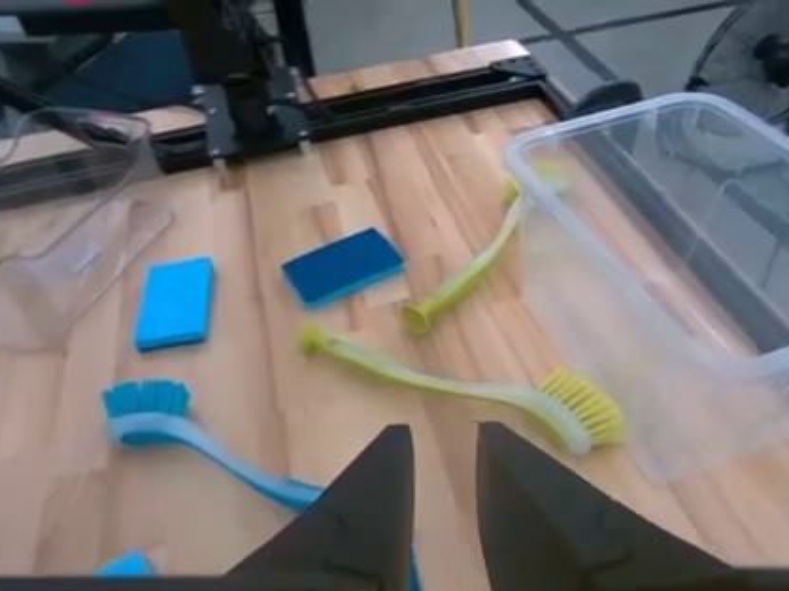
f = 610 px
> Looking at the gripper, is the blue long-handled dish brush near (144, 405) off to its left or its right?
left
> Along the approach direction, how far is the blue long-handled dish brush near (144, 405) past the fingertips?
0.33 m
